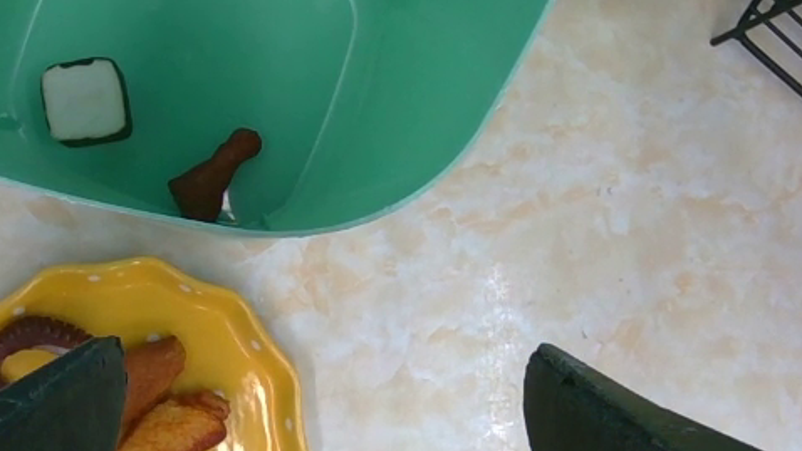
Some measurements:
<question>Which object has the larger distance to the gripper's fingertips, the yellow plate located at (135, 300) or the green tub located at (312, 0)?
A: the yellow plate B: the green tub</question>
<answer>B</answer>
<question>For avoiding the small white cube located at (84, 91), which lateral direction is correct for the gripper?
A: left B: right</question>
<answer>B</answer>
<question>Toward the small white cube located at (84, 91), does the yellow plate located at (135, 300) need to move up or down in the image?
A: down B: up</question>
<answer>B</answer>
